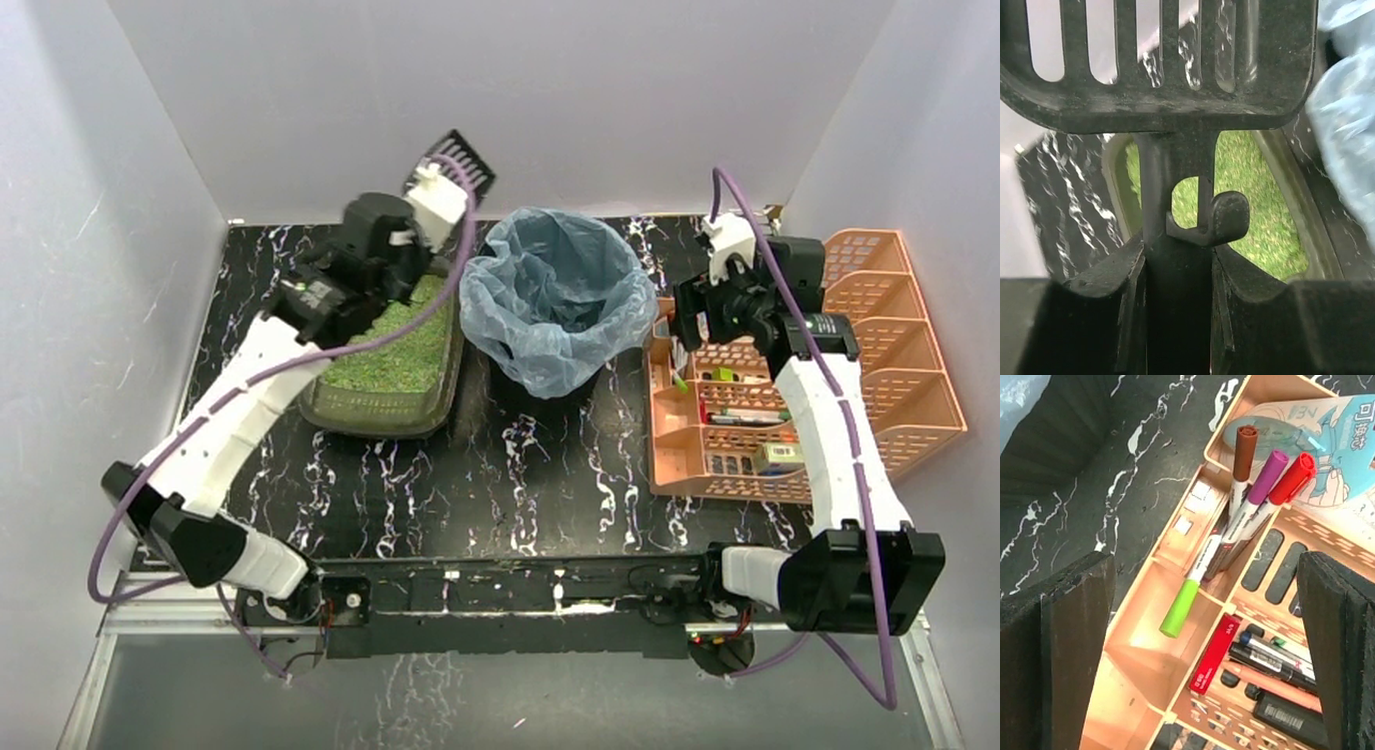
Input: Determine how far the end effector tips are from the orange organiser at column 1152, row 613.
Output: approximately 20.4cm
